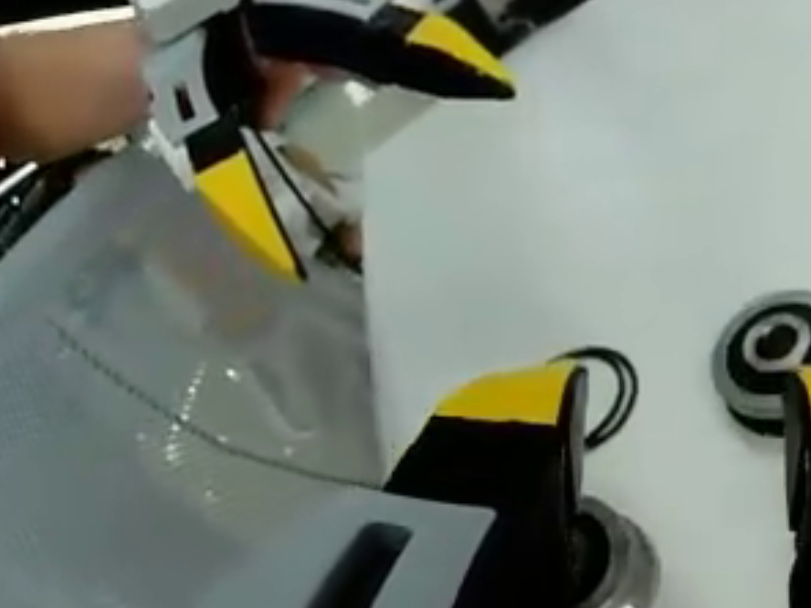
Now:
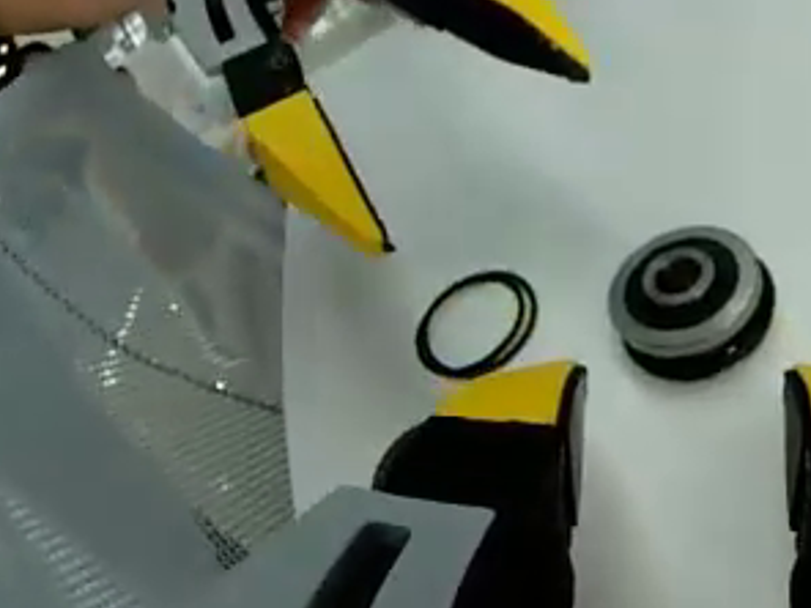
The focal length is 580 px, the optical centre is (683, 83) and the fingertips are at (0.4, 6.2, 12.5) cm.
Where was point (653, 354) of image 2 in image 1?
[756, 417]
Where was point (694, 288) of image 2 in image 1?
[793, 353]
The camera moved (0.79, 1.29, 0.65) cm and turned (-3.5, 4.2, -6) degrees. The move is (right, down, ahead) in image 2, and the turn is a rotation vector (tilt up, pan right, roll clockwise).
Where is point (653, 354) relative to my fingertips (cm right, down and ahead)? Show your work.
Match in image 1: (756, 417)
Lens distortion: too large to triangulate
Estimated depth ≈ 13.7 cm
Right of the camera ≈ -0.8 cm
Down from the camera ≈ 6.9 cm
From the fingertips = (right, down, depth) - fingertips = (-0.8, 6.9, 13.7) - (0.4, 6.2, 12.5) = (-1.2, 0.7, 1.2) cm
Between the fingers? maybe
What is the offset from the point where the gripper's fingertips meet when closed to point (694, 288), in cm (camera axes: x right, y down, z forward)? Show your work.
Match in image 1: (793, 353)
Lens distortion: too large to triangulate
Estimated depth ≈ 14.0 cm
Right of the camera ≈ 0.3 cm
Down from the camera ≈ 5.2 cm
From the fingertips = (right, down, depth) - fingertips = (0.3, 5.2, 14.0) - (0.4, 6.2, 12.5) = (-0.1, -1.0, 1.5) cm
Between the fingers? maybe
